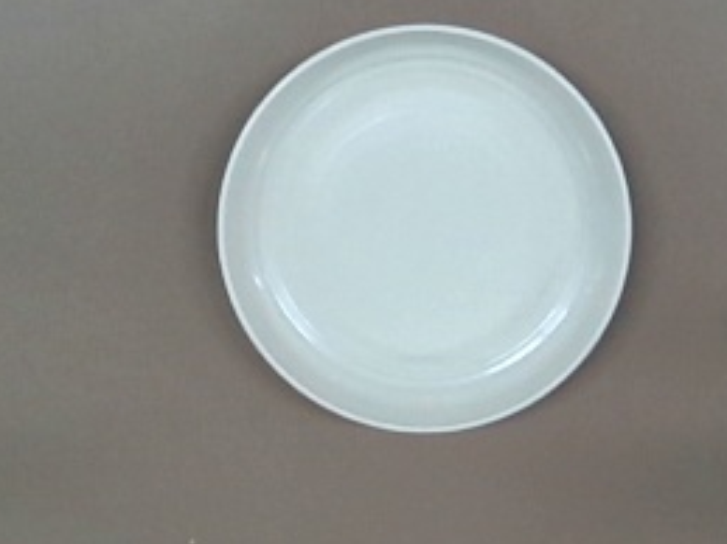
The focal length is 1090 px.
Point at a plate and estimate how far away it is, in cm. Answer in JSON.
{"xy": [422, 192], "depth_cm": 53.7}
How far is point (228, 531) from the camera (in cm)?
57.9
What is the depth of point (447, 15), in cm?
52.6
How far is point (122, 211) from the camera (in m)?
0.55
